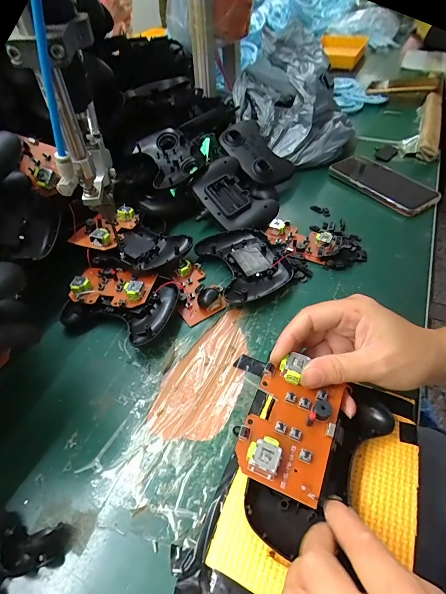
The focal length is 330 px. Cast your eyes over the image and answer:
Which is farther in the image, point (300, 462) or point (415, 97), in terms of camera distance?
point (415, 97)

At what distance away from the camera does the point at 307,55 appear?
0.548 m

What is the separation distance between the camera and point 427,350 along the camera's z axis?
23.6 cm

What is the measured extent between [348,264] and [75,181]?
1.076ft

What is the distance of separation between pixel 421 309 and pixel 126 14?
53.05 inches

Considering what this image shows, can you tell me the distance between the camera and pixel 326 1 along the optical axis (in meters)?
1.150

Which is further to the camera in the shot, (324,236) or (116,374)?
(324,236)

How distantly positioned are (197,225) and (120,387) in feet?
0.820

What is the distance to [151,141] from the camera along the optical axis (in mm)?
516

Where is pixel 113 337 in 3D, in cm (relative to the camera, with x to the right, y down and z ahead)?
(-11.7, 4.4, 35.8)

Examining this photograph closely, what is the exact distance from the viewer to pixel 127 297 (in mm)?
363

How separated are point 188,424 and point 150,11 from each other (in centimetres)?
137.4

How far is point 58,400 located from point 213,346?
0.153 meters

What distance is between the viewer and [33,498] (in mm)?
257

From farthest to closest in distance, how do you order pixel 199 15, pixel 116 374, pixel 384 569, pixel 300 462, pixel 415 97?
pixel 415 97
pixel 199 15
pixel 116 374
pixel 300 462
pixel 384 569

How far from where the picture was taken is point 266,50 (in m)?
0.578

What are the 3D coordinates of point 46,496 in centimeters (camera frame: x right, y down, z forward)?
(-13.6, 15.4, 25.7)

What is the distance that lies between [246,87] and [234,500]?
60.1cm

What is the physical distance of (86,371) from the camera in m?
0.333

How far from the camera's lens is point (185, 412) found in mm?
298

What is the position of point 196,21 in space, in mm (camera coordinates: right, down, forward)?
(-43, -450, 543)

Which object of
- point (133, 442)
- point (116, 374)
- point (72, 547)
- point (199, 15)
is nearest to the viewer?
point (72, 547)

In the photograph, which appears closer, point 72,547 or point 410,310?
point 72,547
